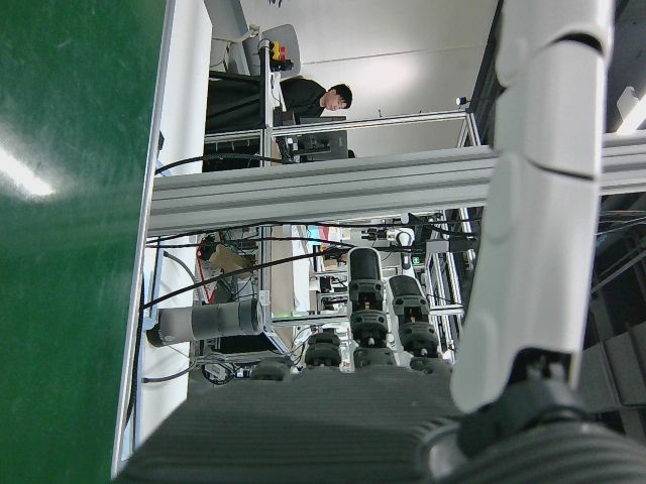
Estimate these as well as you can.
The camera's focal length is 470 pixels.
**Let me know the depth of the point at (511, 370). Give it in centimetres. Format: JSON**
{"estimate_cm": 8.8}

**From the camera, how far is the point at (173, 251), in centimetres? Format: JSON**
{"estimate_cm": 101.4}

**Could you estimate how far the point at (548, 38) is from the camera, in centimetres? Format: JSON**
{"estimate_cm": 14.0}

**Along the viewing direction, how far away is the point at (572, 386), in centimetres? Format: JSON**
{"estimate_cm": 8.6}

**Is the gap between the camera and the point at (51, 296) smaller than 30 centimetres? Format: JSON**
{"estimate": true}

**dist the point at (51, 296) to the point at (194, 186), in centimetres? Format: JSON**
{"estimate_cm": 30.2}

